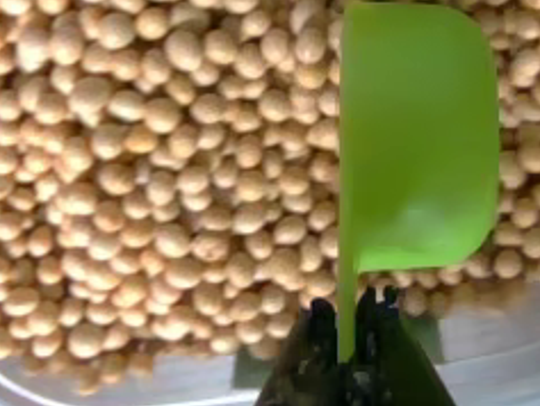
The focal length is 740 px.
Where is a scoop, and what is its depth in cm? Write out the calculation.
Location: (418, 67)
Edges: (341, 181), (498, 182)
Apparent span = √((498 − 341)² + (182 − 181)²) = 157 px
True span ≈ 2.4 cm
Distance = focal length × true span ÷ apparent span = 740 × 2.4 ÷ 157 = 11.3 cm
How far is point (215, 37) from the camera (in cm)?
14.4
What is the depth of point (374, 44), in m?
0.109
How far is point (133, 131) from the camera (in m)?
0.148
